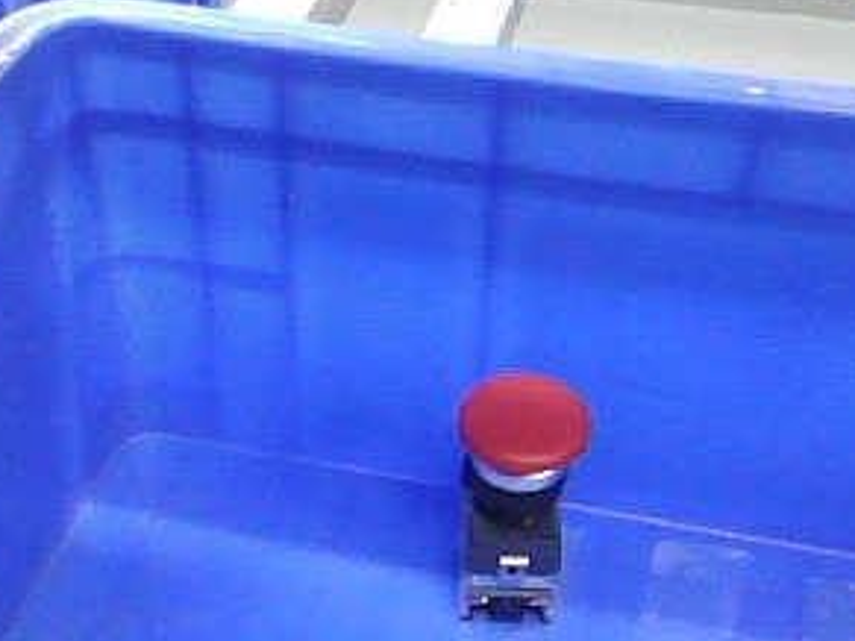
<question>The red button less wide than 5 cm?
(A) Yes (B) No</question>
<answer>A</answer>
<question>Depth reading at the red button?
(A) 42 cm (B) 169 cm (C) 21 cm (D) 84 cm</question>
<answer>A</answer>
